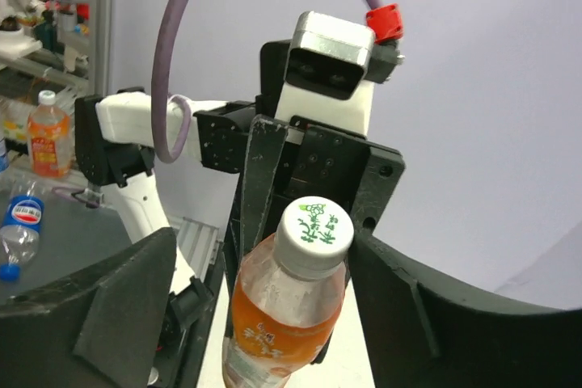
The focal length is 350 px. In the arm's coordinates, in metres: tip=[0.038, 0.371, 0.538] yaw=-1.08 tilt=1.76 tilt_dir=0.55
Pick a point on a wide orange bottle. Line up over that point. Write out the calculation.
Wide orange bottle: pixel (288, 293)
Spot straight below the gripper: (246, 268)
Offset right in the picture ≈ 0.017 m
Offset up in the picture ≈ -0.016 m
Picture right, in the arm's axes = (cos(yaw), sin(yaw)) = (cos(-1.08), sin(-1.08)) = (0.471, -0.882)
Picture up, in the arm's axes = (-sin(yaw), cos(yaw)) = (0.882, 0.471)
Move = offset right × picture right + offset up × picture up = 0.017 × (0.471, -0.882) + (-0.016) × (0.882, 0.471) = (-0.006, -0.023) m
Goal = tip + move = (0.038, 0.371) + (-0.006, -0.023) = (0.032, 0.348) m
Length of the move = √((-0.006)² + (-0.023)²) = 0.024 m
Lined up before the move (within 0.02 m)? 0.024 ≥ 0.02, so no
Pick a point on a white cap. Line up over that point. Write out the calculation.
White cap: pixel (314, 234)
Spot straight below the gripper: (246, 268)
Offset right in the picture ≈ 0.016 m
Offset up in the picture ≈ -0.011 m (as if seen from straight overhead; perspective puts the point's pixel above the landing spot)
Picture right, in the arm's axes = (cos(yaw), sin(yaw)) = (cos(-1.08), sin(-1.08)) = (0.471, -0.882)
Picture up, in the arm's axes = (-sin(yaw), cos(yaw)) = (0.882, 0.471)
Move = offset right × picture right + offset up × picture up = 0.016 × (0.471, -0.882) + (-0.011) × (0.882, 0.471) = (-0.002, -0.019) m
Goal = tip + move = (0.038, 0.371) + (-0.002, -0.019) = (0.036, 0.352) m
Length of the move = √((-0.002)² + (-0.019)²) = 0.019 m
Lined up before the move (within 0.02 m)? 0.019 < 0.02, so yes
